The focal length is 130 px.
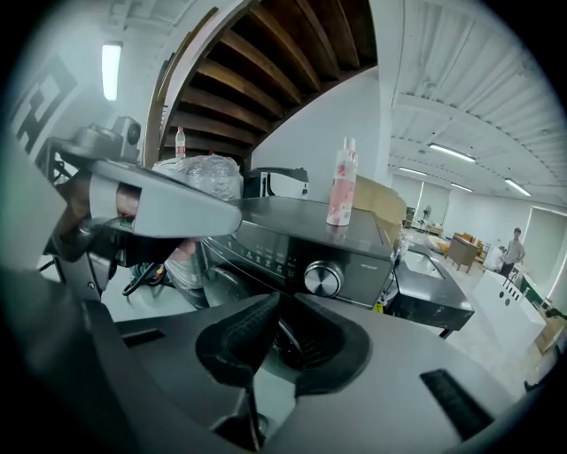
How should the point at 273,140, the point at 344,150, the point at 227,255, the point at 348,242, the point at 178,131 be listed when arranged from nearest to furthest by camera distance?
the point at 348,242, the point at 344,150, the point at 227,255, the point at 178,131, the point at 273,140

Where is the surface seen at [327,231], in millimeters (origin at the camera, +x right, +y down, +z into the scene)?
(83, 7, 268)

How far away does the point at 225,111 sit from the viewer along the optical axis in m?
1.003

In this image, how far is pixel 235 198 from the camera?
3.018 feet

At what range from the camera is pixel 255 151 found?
180.8 cm

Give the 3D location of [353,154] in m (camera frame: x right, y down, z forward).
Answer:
(0.156, -0.172, 0.270)

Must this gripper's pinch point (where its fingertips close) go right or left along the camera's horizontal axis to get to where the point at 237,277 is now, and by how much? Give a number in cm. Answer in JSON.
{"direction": "left", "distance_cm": 13.3}

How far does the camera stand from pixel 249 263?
1.023 feet

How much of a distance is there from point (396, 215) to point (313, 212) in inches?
27.72

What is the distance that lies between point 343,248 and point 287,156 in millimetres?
1719

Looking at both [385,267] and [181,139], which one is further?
[181,139]

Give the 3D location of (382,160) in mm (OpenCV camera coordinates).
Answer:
(1188, -840, 1355)

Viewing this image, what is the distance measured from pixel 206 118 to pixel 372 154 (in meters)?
1.816

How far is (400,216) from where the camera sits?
0.732 meters

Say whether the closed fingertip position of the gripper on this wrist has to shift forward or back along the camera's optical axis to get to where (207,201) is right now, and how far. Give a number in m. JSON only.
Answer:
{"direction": "back", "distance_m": 0.029}

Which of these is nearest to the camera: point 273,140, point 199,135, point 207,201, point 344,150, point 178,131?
point 207,201

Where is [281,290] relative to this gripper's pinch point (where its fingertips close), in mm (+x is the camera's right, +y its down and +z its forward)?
(-5, 82, 170)

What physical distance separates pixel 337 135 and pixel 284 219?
1527 mm

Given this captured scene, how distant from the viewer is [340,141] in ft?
4.262

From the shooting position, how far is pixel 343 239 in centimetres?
23.4

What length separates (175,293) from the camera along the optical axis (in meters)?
0.939

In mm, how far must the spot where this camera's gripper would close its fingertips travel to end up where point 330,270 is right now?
123

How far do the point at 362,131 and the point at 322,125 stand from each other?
0.459m

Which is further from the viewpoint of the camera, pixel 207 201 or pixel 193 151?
pixel 193 151

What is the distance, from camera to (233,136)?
140.5cm

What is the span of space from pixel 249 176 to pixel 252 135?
2.685 feet

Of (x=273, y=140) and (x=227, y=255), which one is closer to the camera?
(x=227, y=255)
